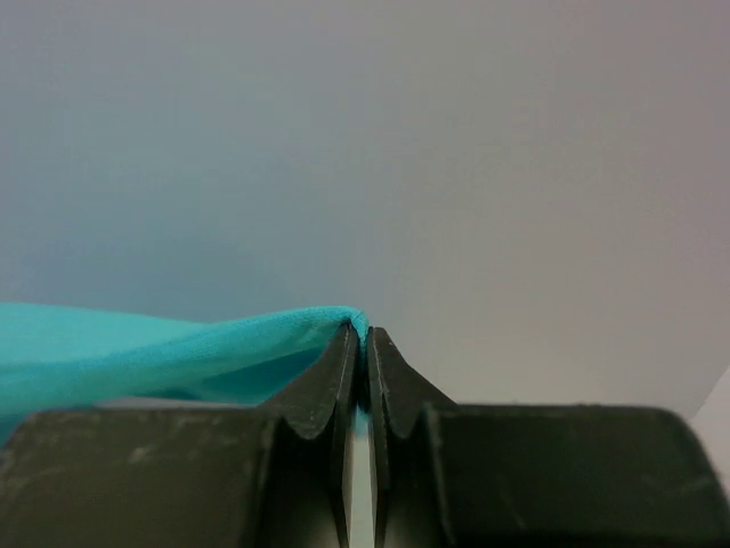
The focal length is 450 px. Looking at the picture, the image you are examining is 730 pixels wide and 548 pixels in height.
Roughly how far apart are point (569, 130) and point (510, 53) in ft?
0.231

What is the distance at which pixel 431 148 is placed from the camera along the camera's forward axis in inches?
12.56

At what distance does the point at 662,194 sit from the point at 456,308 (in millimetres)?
187

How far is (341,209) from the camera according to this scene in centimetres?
35.6

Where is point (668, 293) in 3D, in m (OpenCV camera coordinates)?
(0.274, 0.019, 0.397)

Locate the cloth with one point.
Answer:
[148, 354]

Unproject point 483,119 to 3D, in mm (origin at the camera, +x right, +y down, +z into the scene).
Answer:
(82, -104, 304)

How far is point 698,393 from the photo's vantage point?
487 mm

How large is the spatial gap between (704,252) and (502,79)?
235mm

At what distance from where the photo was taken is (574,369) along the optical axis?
18.50 inches

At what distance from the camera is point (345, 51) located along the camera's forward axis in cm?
28.0

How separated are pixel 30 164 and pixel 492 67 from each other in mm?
348

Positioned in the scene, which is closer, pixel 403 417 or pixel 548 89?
pixel 403 417

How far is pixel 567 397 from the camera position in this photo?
0.502 m

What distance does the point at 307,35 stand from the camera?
27.5cm

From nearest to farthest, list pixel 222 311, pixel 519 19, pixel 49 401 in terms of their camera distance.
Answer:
pixel 49 401
pixel 519 19
pixel 222 311

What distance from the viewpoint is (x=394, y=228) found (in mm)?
366

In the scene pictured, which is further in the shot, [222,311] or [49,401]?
[222,311]
